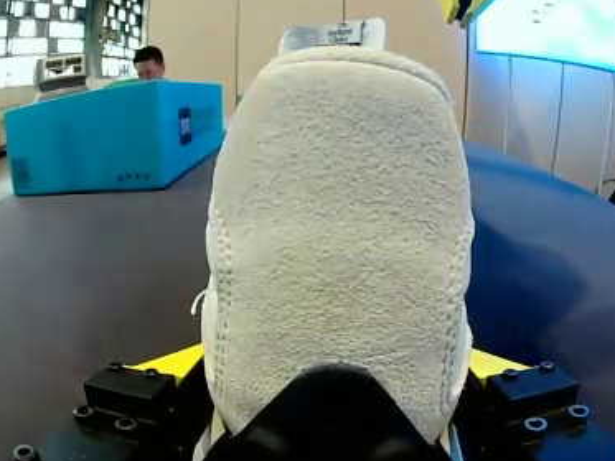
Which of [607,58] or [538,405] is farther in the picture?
[607,58]

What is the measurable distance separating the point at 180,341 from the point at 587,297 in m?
0.26

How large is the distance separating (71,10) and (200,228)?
266.14 inches

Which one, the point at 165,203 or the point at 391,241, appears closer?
the point at 391,241

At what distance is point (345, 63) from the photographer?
7.8 cm

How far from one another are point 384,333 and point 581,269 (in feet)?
0.81

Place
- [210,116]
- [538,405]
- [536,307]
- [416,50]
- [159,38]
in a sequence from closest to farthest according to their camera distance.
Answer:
[538,405] → [536,307] → [210,116] → [416,50] → [159,38]

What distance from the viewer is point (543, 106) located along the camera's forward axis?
1.95 metres

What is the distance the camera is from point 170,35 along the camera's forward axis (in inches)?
87.12

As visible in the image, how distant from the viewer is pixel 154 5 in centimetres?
213.0

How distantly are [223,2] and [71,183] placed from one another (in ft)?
7.51

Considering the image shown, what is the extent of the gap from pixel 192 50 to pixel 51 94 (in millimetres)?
1809

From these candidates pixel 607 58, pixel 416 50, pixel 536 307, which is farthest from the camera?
pixel 416 50

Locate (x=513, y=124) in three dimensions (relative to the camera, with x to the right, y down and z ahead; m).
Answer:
(1.432, -0.738, 2.048)

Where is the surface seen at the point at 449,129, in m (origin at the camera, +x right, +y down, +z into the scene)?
(0.036, -0.026, 0.080)

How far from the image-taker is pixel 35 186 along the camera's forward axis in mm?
418

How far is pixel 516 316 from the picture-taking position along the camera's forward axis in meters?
0.17

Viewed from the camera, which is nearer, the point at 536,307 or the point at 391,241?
the point at 391,241

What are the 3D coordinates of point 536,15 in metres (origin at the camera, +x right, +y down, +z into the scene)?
(1.246, -1.186, 1.338)

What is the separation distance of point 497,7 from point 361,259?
2.17 metres

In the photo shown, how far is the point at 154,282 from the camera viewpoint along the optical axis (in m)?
0.22

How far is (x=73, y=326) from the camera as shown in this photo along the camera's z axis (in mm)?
166

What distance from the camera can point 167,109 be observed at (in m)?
0.42
